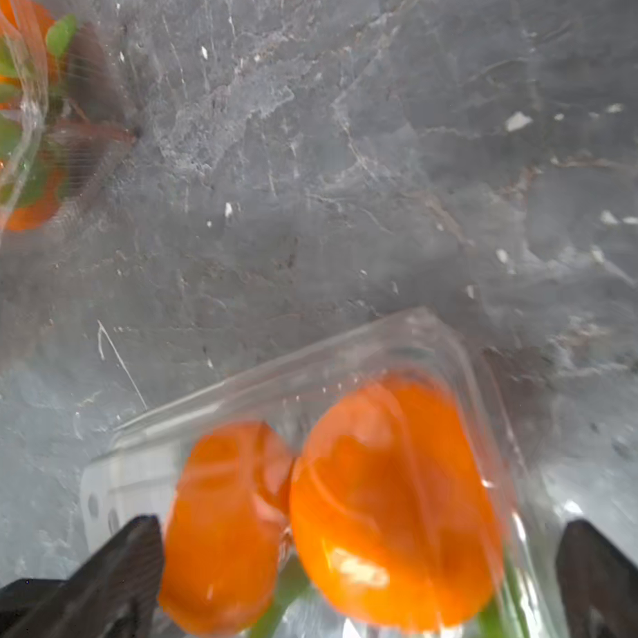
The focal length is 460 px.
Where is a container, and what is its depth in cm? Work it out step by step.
Location: (369, 460)
Endpoints: (171, 618), (533, 482)
Size in pixels = √((533 − 171)² + (618 − 482)²) = 387 px
Real size ≈ 11.4 cm
Distance from the camera = focal length × real size / size in pixels = 460 × 11.4 / 387 = 13.6 cm
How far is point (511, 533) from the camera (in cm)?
15.7
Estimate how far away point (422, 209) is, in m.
0.162
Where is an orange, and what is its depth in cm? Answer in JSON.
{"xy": [397, 529], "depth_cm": 11.9}
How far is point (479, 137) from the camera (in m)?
0.147
